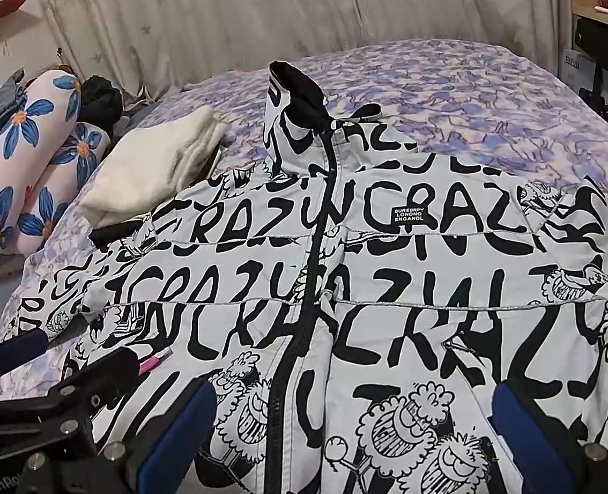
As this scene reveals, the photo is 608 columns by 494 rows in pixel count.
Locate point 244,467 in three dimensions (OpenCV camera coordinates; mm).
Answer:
(-50, 157, 199)

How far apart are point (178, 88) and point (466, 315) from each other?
1.677m

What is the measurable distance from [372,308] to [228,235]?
0.250m

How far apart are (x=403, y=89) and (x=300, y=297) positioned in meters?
0.605

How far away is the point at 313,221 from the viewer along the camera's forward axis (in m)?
0.443

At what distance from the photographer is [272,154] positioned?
0.547 meters

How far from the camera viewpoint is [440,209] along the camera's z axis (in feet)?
1.278

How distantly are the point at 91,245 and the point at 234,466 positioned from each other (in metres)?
0.623

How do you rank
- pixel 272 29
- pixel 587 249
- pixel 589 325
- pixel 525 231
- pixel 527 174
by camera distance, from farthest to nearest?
pixel 272 29 > pixel 527 174 > pixel 525 231 > pixel 587 249 > pixel 589 325

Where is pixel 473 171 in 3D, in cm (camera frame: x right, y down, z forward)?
(24.3, -11.8, 42.9)

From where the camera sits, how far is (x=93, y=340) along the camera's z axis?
0.393m

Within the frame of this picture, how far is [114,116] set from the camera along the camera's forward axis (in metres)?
1.185

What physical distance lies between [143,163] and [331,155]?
0.388 m

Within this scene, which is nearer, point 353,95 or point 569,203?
point 569,203

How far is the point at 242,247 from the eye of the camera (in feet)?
1.435

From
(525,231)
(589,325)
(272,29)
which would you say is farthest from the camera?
(272,29)

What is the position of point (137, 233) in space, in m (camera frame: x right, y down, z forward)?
(-0.311, -0.033, 0.557)

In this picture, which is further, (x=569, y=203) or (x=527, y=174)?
(x=527, y=174)

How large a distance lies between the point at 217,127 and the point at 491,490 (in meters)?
0.754

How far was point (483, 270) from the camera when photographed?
0.294m

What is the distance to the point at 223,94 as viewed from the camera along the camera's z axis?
1080mm

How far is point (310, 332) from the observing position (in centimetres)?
30.1

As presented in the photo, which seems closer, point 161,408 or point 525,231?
point 161,408
